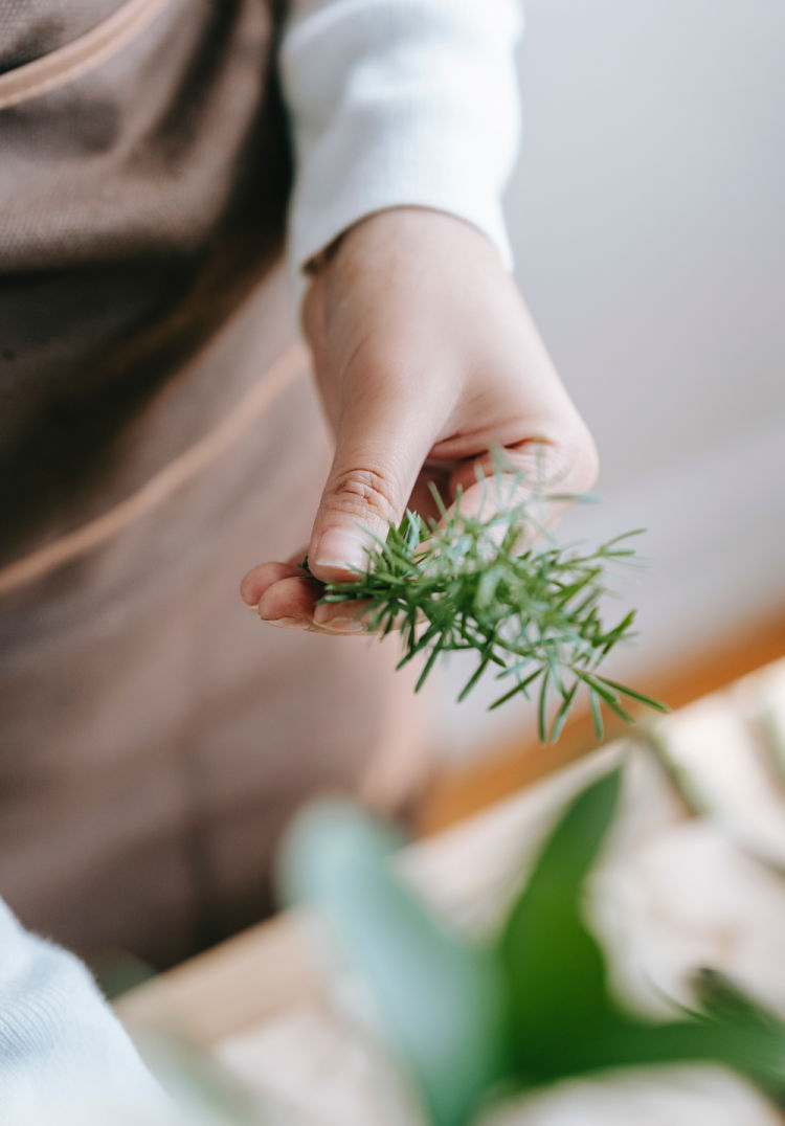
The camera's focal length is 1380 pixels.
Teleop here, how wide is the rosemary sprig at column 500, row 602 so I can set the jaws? It measures about 2.3 in.
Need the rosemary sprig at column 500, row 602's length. It's about 4.1 in long.
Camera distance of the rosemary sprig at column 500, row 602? 14.5 in from the camera.
